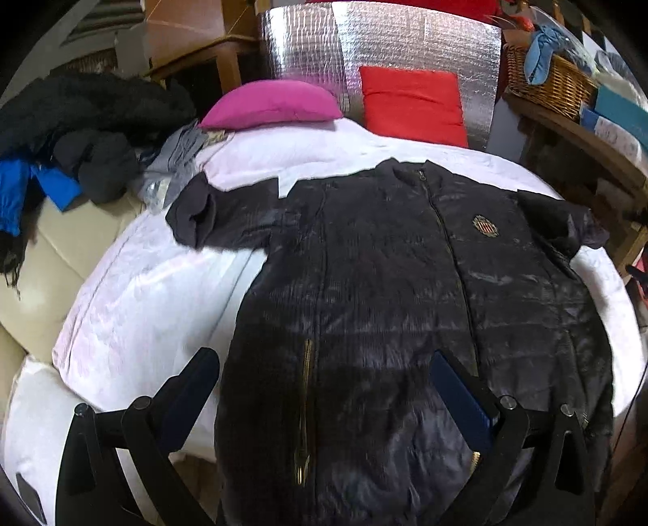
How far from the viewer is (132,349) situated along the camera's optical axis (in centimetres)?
26.0

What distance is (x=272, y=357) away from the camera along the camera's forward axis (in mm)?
223

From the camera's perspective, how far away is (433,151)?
1.942ft

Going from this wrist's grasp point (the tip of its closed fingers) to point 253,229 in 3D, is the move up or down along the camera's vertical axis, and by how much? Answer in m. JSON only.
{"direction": "up", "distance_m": 0.099}

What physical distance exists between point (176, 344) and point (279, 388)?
0.15 meters

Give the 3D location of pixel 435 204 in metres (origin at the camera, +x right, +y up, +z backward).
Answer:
(0.186, 0.121, -0.369)

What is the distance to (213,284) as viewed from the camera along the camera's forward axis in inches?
12.05

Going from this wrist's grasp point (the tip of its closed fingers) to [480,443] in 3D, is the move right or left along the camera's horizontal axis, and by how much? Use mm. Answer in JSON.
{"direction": "right", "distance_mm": 52}

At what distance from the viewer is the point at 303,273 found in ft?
0.94

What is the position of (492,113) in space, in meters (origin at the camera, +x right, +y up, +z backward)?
(0.732, 0.712, -0.702)

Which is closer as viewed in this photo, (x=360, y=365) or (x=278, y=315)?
(x=360, y=365)

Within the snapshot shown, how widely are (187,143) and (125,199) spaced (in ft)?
0.75

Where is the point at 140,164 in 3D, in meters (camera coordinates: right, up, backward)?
(-0.443, 0.275, -0.436)

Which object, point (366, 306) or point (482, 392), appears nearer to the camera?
point (482, 392)

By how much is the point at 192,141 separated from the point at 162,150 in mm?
95

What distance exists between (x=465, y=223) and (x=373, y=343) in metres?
0.25

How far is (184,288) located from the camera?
312mm

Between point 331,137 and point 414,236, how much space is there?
416 millimetres

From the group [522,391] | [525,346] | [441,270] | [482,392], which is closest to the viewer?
[482,392]

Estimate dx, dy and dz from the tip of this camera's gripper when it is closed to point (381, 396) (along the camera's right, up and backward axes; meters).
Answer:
(0.050, -0.066, -0.060)

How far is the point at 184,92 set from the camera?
58.9 centimetres

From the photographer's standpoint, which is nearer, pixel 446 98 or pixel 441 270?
pixel 441 270

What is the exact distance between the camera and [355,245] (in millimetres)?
316

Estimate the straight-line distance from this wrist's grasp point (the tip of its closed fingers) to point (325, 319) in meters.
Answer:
0.12

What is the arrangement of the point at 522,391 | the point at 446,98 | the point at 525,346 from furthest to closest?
1. the point at 446,98
2. the point at 525,346
3. the point at 522,391

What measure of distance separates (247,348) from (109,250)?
0.48m

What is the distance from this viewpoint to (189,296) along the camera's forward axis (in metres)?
0.30
